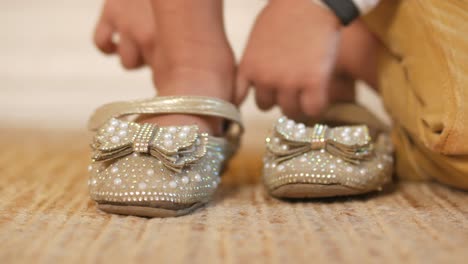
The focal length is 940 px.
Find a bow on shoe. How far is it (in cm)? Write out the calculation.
Position in the image: (150, 143)
Opposite edges: (94, 138), (205, 147)
Apparent size = sqrt((205 - 94)**2 + (147 - 138)**2) = 111 px
Actual size ~ 5.3 cm
Depth = focal length * actual size / apparent size = 940 * 5.3 / 111 = 44.9 cm
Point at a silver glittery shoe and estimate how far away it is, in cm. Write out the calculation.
Position in the image: (159, 156)
Opposite edges: (89, 178), (241, 132)
Apparent size = sqrt((241 - 89)**2 + (178 - 132)**2) = 159 px
Actual size ~ 7.6 cm
Depth = focal length * actual size / apparent size = 940 * 7.6 / 159 = 44.9 cm
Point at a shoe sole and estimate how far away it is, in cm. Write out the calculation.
Position in the image: (147, 210)
Opposite edges: (98, 208), (201, 206)
Apparent size = sqrt((201 - 98)**2 + (208 - 206)**2) = 103 px
Actual size ~ 4.8 cm
Depth = focal length * actual size / apparent size = 940 * 4.8 / 103 = 43.8 cm
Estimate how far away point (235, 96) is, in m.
0.529
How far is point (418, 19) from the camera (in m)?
0.480
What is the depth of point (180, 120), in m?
0.474
